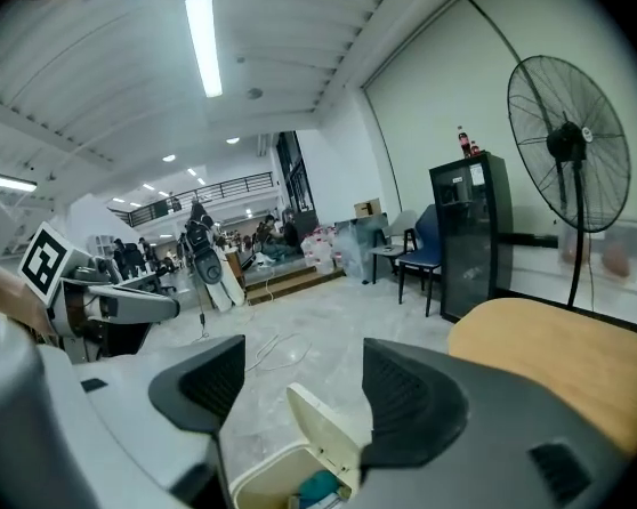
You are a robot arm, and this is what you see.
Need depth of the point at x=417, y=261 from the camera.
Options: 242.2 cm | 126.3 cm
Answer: 126.3 cm
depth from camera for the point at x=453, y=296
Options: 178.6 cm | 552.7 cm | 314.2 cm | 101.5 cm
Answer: 101.5 cm
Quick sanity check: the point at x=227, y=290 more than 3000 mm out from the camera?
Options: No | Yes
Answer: No
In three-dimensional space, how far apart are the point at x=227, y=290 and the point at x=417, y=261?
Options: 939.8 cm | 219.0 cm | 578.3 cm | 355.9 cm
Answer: 219.0 cm
